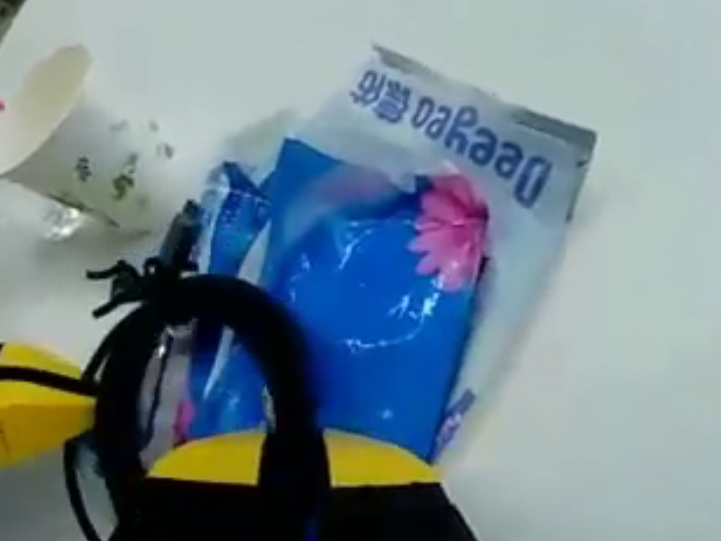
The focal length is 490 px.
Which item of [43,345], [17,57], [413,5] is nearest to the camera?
[413,5]

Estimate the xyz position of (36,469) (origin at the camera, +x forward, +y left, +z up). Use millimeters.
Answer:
(202, 163, -110)

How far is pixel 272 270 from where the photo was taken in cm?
15.4

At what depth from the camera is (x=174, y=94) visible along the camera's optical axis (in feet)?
0.84

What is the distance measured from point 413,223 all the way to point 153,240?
0.13m

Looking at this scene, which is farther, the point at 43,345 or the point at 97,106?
the point at 43,345

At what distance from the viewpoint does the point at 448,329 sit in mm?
139

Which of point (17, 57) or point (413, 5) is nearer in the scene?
point (413, 5)

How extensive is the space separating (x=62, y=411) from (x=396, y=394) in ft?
0.36

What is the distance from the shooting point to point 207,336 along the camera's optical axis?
0.532 feet

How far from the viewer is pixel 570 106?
0.17 m

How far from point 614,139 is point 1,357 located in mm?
244

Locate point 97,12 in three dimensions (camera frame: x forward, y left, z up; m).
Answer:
(0.353, 0.233, 0.230)

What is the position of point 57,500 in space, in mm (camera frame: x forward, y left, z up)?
(191, 142, -119)

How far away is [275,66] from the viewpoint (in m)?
0.23

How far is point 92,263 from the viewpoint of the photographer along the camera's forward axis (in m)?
0.23

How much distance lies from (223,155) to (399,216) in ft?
0.29

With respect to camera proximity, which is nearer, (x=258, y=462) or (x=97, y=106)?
(x=258, y=462)

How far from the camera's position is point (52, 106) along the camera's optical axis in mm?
162

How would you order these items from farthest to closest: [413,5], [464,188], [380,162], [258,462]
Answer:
1. [413,5]
2. [380,162]
3. [464,188]
4. [258,462]

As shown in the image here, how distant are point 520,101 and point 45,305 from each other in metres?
0.26

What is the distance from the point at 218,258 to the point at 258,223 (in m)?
0.02

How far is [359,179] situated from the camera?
155 mm
